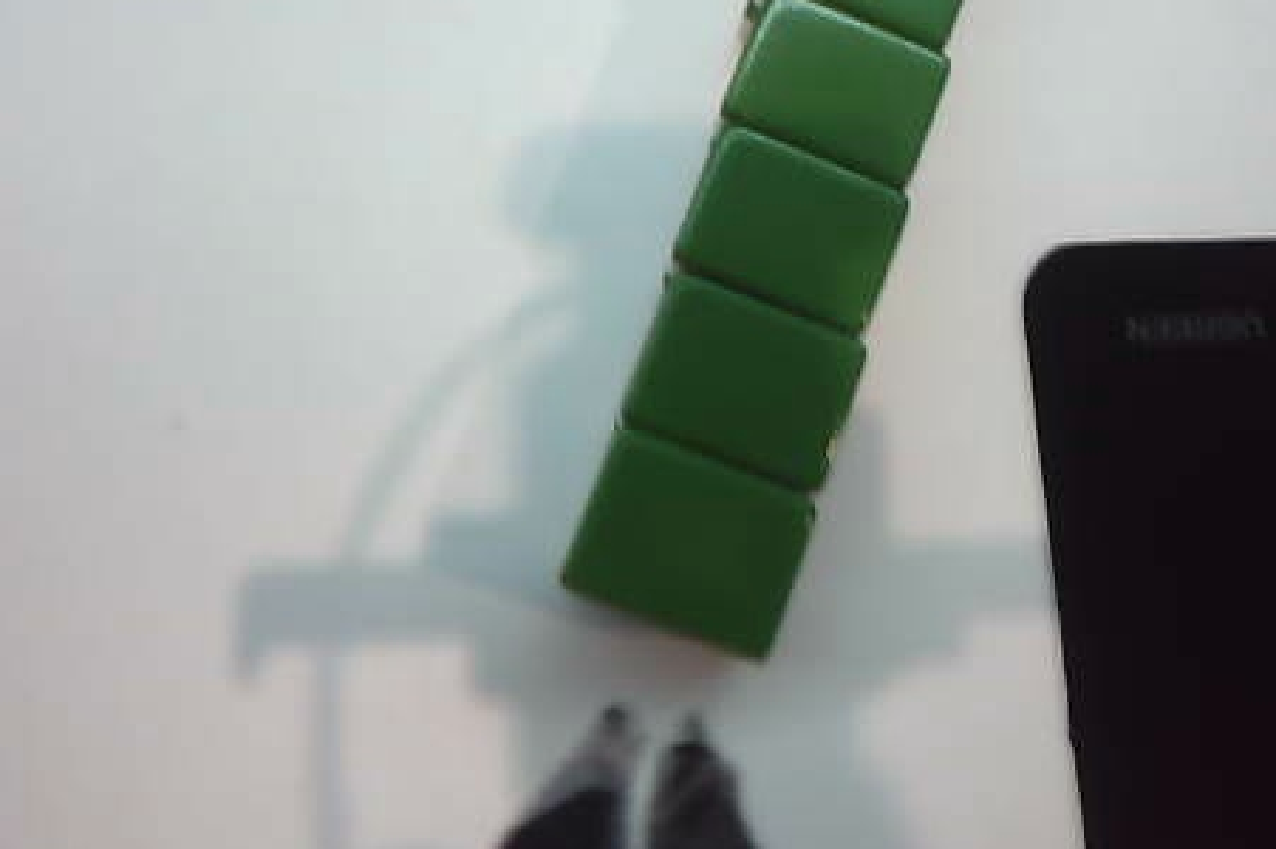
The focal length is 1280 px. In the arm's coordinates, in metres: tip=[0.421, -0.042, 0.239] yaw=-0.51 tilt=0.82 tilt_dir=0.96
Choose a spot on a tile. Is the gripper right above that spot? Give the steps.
Tile: at (686, 544)
Going straight down, the gripper lands at: (617, 694)
Error right in the image ≈ 0.011 m
Error up in the image ≈ 0.029 m
Image right, in the arm's axes = (cos(yaw), sin(yaw)) = (cos(-0.51), sin(-0.51)) = (0.873, -0.488)
Image up, in the arm's axes = (-sin(yaw), cos(yaw)) = (0.488, 0.873)
Move = error right × image right + error up × image up = 0.011 × (0.873, -0.488) + 0.029 × (0.488, 0.873) = (0.024, 0.020) m
Target = tip + move = (0.421, -0.042) + (0.024, 0.020) = (0.445, -0.022) m
Length of the move = √(0.024² + 0.020²) = 0.031 m
Lined up (within 0.02 m)? 0.031 ≥ 0.02, so no
